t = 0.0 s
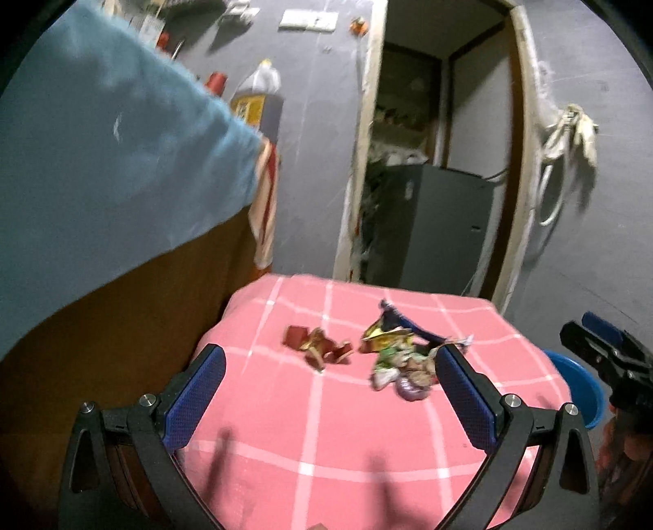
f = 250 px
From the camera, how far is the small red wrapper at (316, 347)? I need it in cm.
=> Approx. 23.3 cm.
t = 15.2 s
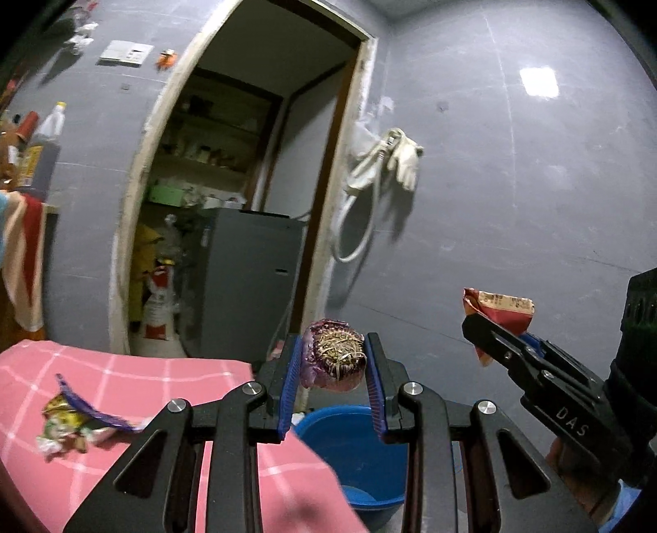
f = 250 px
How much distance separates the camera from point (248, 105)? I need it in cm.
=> Approx. 174.5 cm.
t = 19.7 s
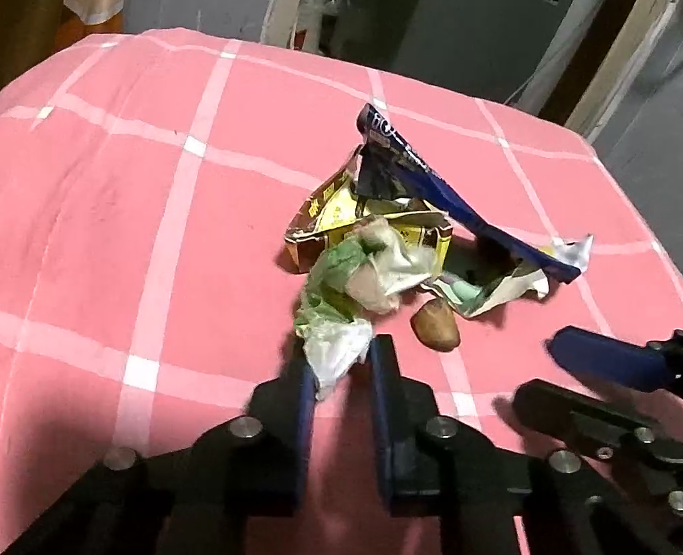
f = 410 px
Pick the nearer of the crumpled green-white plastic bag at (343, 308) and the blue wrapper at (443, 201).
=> The crumpled green-white plastic bag.
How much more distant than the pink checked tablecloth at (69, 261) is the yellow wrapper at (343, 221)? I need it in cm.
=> Approx. 3.7 cm.
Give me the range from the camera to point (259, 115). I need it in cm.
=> Approx. 19.7 cm.
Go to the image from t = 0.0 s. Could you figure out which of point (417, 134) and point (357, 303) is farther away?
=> Point (417, 134).
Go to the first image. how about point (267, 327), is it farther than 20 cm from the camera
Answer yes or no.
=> Yes.
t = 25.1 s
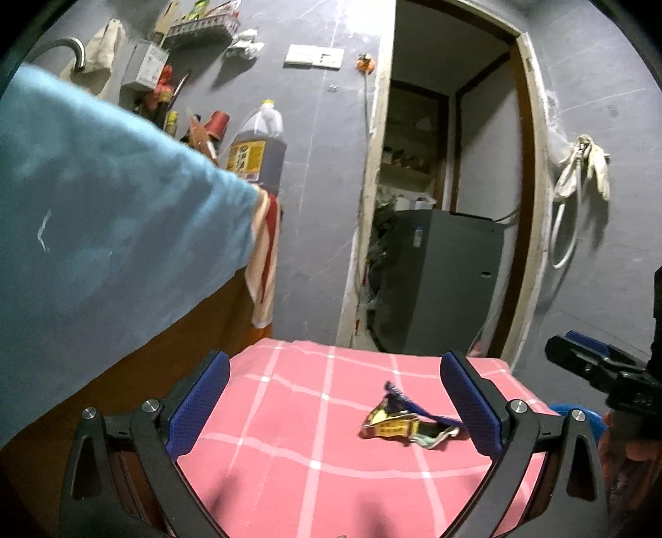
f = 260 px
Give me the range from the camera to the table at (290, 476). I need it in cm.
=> Approx. 15.9 cm.
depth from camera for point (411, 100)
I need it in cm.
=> Approx. 173.8 cm.
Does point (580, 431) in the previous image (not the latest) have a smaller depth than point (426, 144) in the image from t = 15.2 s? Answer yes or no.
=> Yes.
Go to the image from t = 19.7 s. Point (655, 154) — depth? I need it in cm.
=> Approx. 70.9 cm.
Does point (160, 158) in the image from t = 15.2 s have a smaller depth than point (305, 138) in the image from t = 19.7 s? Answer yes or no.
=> No.
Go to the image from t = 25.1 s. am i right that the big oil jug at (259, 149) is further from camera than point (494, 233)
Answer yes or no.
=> No.
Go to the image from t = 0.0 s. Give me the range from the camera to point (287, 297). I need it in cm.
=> Approx. 33.7 cm.
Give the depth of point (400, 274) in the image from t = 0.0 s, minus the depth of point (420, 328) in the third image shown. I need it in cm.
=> 106.5 cm.
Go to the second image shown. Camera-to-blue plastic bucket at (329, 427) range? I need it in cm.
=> Approx. 46.8 cm.
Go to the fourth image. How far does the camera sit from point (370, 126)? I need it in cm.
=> Approx. 62.9 cm.
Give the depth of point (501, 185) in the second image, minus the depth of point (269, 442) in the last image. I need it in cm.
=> 39.2 cm.
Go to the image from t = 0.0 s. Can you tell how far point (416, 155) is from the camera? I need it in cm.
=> Approx. 183.4 cm.
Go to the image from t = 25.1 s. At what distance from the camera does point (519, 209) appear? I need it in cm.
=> Approx. 83.2 cm.
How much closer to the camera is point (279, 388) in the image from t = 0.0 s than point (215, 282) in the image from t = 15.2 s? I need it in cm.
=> 85.1 cm.
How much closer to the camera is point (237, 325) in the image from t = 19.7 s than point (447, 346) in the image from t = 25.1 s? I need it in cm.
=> 106.8 cm.
